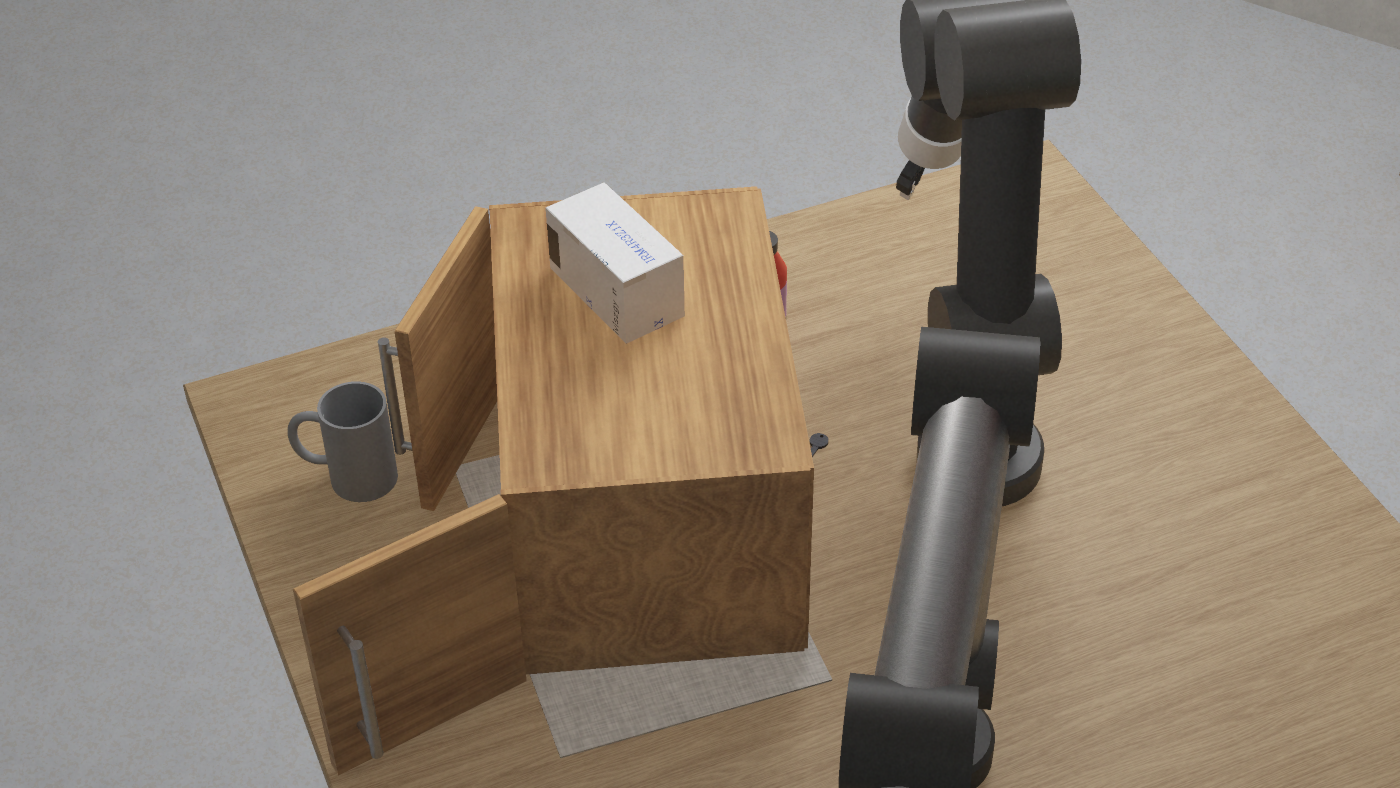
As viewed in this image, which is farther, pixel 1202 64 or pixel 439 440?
pixel 1202 64

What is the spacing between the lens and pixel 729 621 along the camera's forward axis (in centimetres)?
193.5

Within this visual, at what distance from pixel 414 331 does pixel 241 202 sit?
1.94 meters

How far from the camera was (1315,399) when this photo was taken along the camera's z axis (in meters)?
3.39

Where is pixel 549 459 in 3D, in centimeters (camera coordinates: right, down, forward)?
(-12.9, 5.6, 182.2)

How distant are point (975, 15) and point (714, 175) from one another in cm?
202.0

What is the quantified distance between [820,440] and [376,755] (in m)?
0.59

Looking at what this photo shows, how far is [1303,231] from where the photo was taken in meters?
3.70

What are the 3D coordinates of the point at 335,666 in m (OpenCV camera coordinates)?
(-0.307, 0.230, 1.786)

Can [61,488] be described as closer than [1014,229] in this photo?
No

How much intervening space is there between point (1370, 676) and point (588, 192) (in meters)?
0.85

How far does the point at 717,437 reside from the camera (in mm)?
1839

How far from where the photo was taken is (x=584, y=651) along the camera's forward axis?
1.94 metres

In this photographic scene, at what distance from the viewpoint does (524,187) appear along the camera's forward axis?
3814 mm

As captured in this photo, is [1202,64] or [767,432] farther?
[1202,64]

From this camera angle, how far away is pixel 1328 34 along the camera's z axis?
13.546 feet

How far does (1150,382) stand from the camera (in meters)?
2.23
